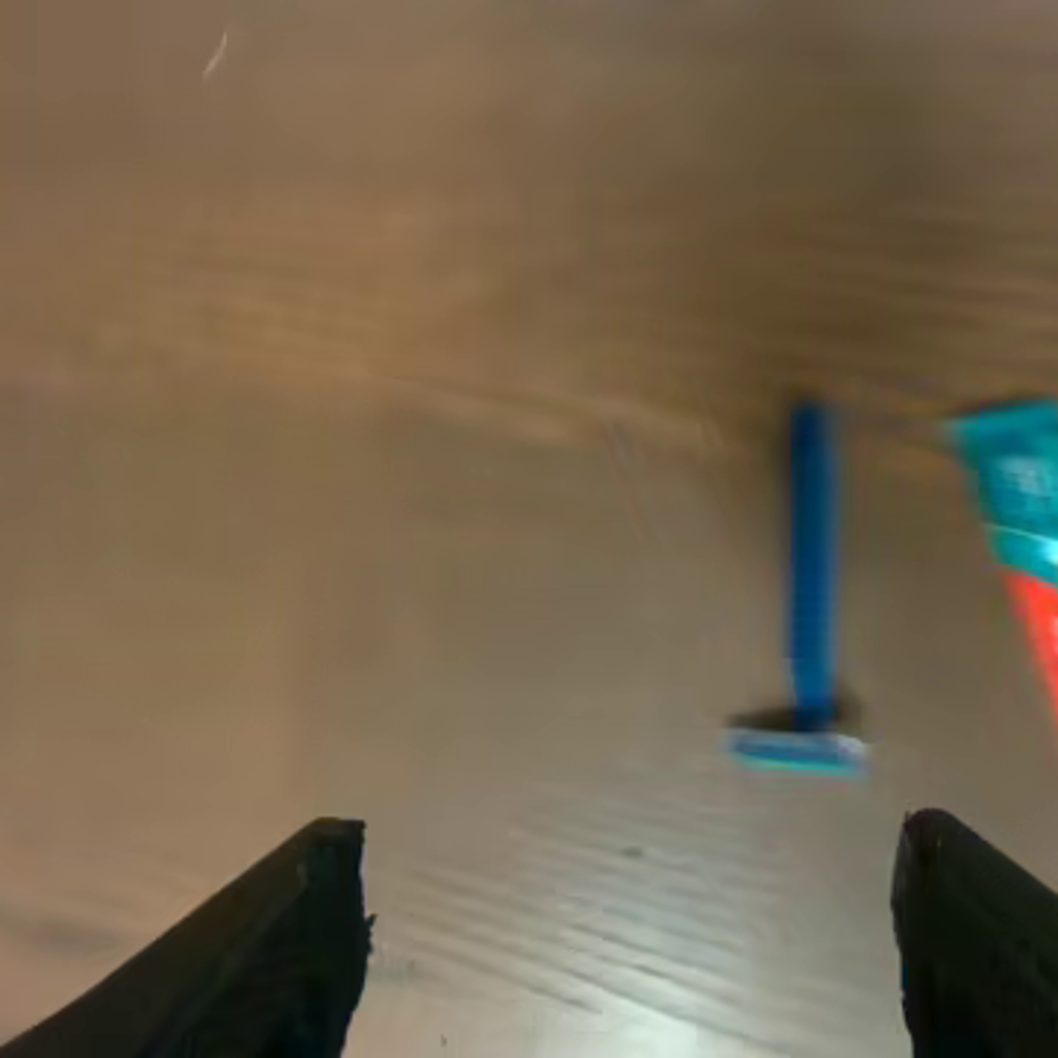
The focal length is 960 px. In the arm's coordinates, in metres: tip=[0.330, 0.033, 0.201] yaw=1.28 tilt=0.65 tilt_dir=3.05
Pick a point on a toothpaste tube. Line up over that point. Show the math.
Toothpaste tube: at (1018, 439)
Where the gripper would land: (707, 755)
Error right in the picture ~ 0.098 m
Error up in the picture ~ 0.097 m
Picture right, in the arm's axes = (cos(yaw), sin(yaw)) = (cos(1.28), sin(1.28)) = (0.287, 0.958)
Picture up, in the arm's axes = (-sin(yaw), cos(yaw)) = (-0.958, 0.287)
Move = error right * picture right + error up * picture up = 0.098 * (0.287, 0.958) + 0.097 * (-0.958, 0.287) = (-0.065, 0.122) m
Target = tip + move = (0.330, 0.033) + (-0.065, 0.122) = (0.265, 0.155) m
Distance to move = sqrt((-0.065)**2 + 0.122**2) = 0.138 m
Lined up before the move (within 0.02 m)? 0.138 >= 0.02, so no
